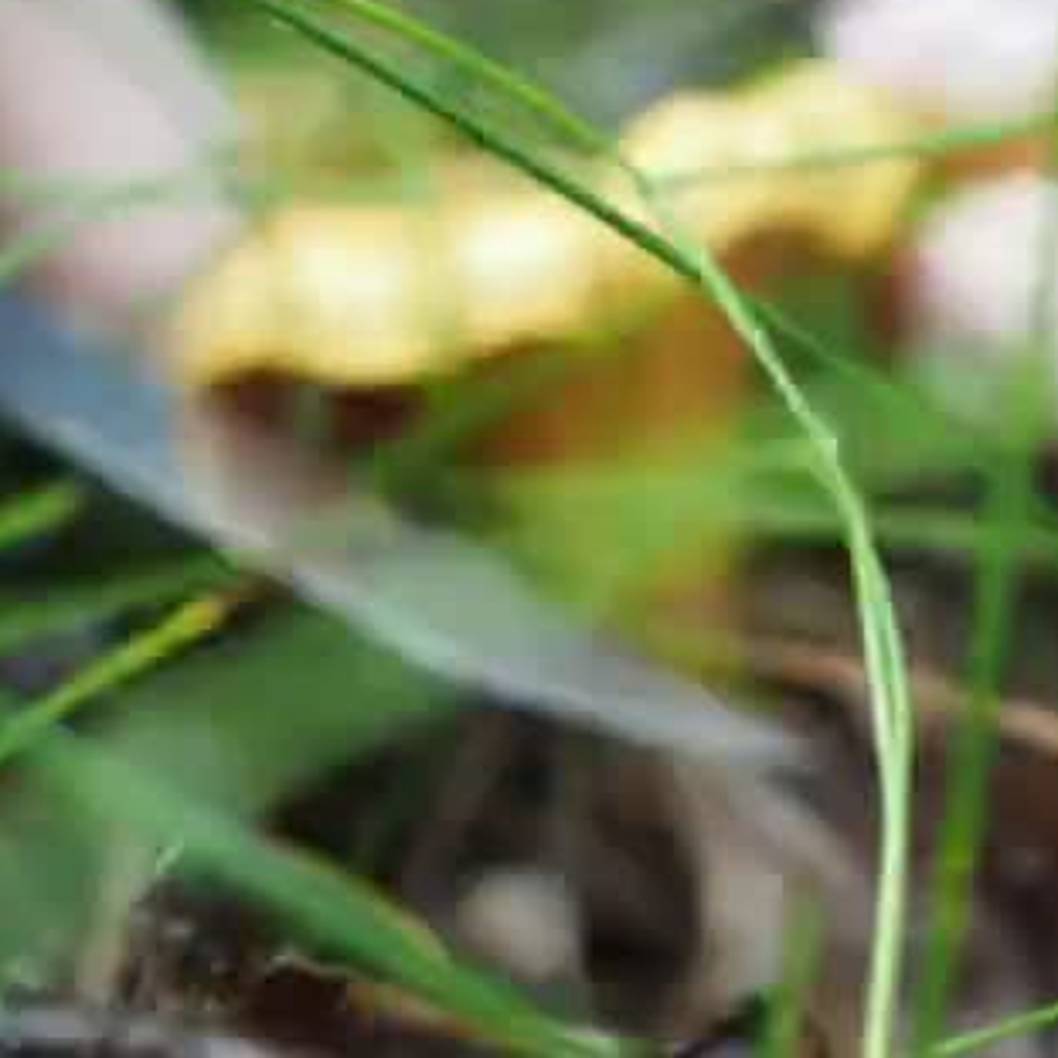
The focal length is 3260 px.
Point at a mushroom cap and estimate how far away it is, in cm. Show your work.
Pixel: (546, 246)
Edges: (164, 355), (920, 130)
Size in the image = sqrt((920 - 164)^2 + (355 - 130)^2) = 789 px
True size ≈ 5.1 cm
Distance = focal length * true size / size in the image = 3260 * 5.1 / 789 = 21.1 cm
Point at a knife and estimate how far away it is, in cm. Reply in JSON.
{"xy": [311, 522], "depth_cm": 20.2}
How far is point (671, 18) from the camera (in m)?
0.263
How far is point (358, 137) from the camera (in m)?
0.233
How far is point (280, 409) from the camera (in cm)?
21.0
